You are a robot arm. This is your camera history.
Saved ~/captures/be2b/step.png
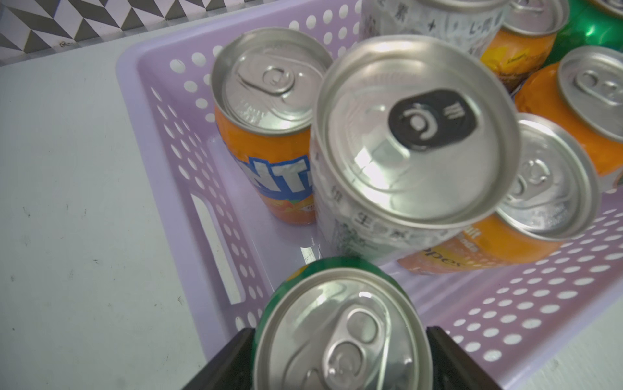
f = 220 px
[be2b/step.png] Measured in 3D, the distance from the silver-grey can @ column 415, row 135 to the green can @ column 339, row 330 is 6.1cm.
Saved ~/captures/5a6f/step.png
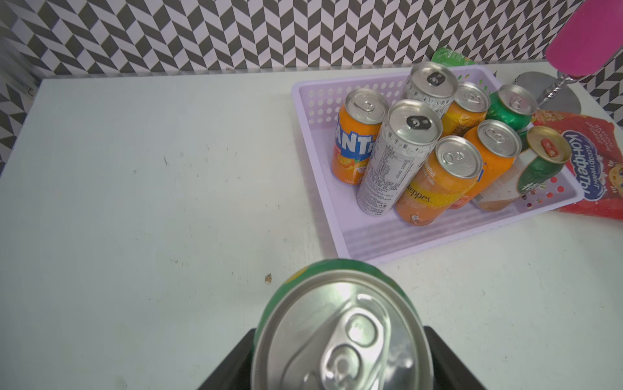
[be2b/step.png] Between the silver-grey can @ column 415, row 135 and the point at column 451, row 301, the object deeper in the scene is the point at column 451, row 301.
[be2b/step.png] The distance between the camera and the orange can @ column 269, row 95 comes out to 9.2cm.
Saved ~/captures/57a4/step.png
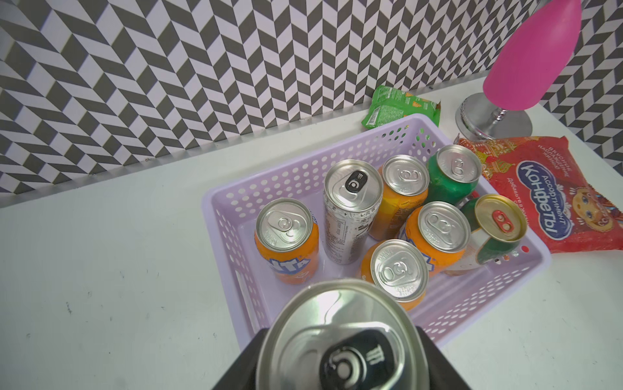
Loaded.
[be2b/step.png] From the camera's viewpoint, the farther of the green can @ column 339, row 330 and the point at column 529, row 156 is the point at column 529, row 156.
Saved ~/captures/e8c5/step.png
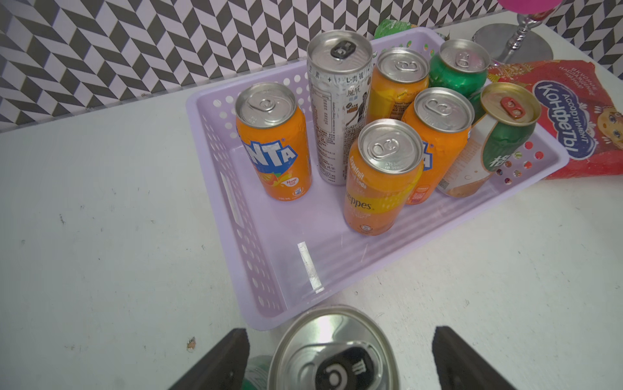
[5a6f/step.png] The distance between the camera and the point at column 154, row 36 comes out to 36.7cm.
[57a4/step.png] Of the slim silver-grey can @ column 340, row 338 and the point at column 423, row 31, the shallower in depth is the slim silver-grey can @ column 340, row 338.
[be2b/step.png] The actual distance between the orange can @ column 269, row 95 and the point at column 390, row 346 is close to 10.1cm.
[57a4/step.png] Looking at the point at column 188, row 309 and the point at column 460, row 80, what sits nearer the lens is the point at column 188, row 309.
